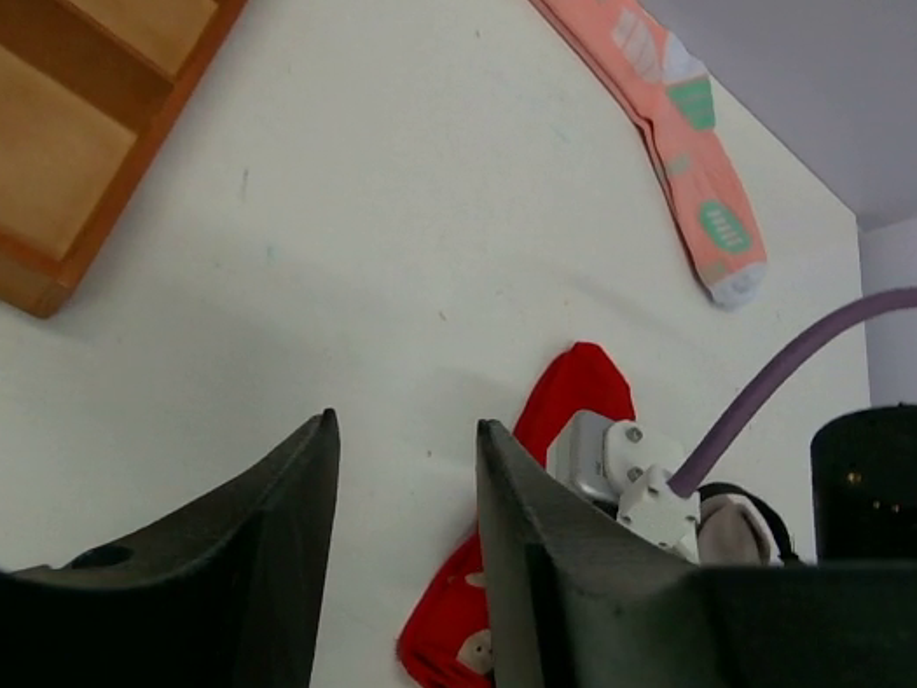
[request] Does the straight-line distance between the gripper's fingertips and the brown wooden tray @ (44,53) exceed 50 cm?
(a) Yes (b) No
[reply] (b) No
[request] In the photo, does the red sock @ (444,641) sit to the right or to the left of the fingertips?
(a) left (b) right
[reply] (b) right
[request] Going by the picture alone, is the red sock @ (444,641) up or down from the brown wooden tray @ (44,53)? Select one.
(a) down (b) up
[reply] (a) down
[request] In the direction the gripper is pointing, would moving 5 cm leave the fingertips short of the red sock @ (444,641)?
(a) No (b) Yes
[reply] (a) No
